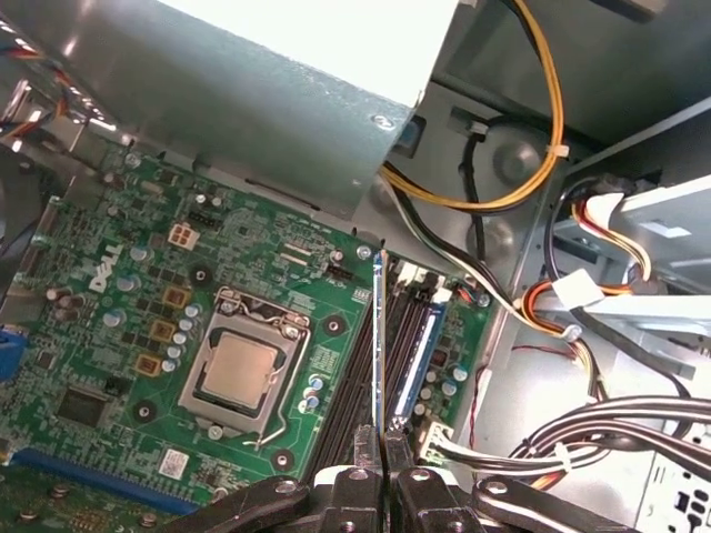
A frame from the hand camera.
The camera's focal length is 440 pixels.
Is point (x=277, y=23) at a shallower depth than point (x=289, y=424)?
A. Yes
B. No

A

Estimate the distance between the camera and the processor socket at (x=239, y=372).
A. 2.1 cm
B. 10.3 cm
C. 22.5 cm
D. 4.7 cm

C

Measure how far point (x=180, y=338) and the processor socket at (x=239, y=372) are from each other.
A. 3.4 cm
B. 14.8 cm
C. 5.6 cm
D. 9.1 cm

A

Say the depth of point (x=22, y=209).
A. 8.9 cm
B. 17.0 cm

B

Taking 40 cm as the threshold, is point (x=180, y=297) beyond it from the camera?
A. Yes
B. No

B

